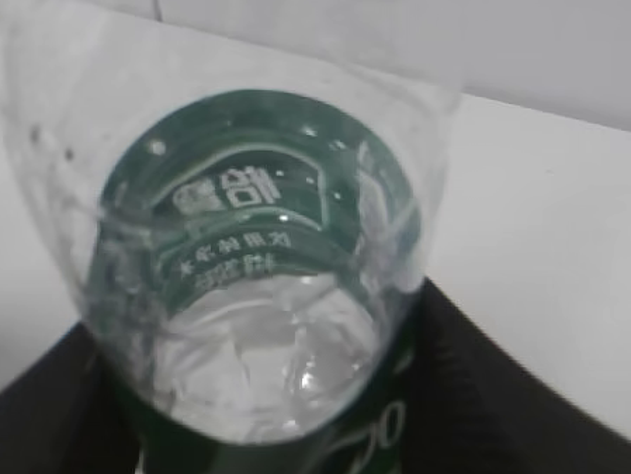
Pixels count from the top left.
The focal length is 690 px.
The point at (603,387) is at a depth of 23 centimetres.
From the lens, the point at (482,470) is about 8 centimetres away.
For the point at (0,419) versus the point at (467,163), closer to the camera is the point at (0,419).
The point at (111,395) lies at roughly 9 centimetres from the camera.
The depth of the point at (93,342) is 9 centimetres.
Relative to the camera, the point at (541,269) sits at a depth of 28 centimetres.
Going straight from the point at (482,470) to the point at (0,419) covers 5 centimetres.
